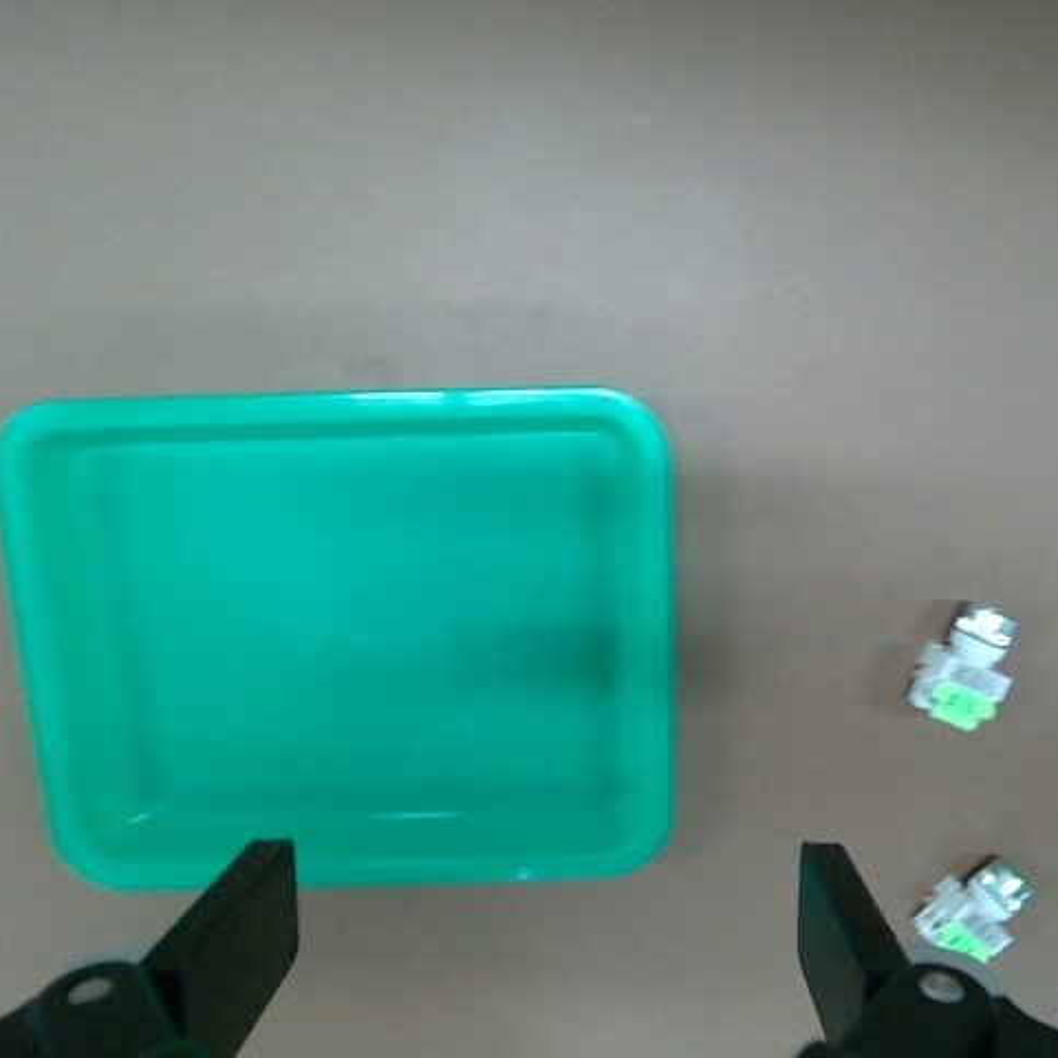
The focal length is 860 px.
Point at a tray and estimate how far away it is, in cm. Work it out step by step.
Position in the image: (331, 618)
Endpoints: (17, 646), (674, 631)
Apparent span = sqrt((674 - 17)^2 + (646 - 631)^2) = 657 px
Actual span ≈ 33.5 cm
Depth = focal length * actual span / apparent span = 860 * 33.5 / 657 = 43.9 cm
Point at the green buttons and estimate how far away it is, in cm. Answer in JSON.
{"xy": [964, 662], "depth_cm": 45.7}
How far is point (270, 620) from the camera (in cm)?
46.5
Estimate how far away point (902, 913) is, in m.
0.512
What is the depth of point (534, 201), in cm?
42.6
